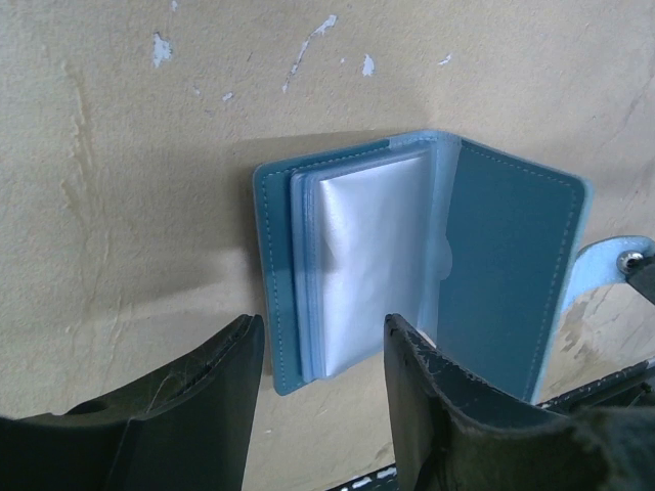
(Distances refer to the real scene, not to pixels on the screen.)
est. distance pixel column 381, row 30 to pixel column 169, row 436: 14.6cm
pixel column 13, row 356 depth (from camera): 14.3cm
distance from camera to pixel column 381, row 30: 15.7cm
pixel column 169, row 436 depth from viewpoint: 6.7cm
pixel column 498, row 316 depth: 16.9cm
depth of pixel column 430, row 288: 20.2cm
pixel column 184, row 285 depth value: 16.1cm
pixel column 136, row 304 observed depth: 15.5cm
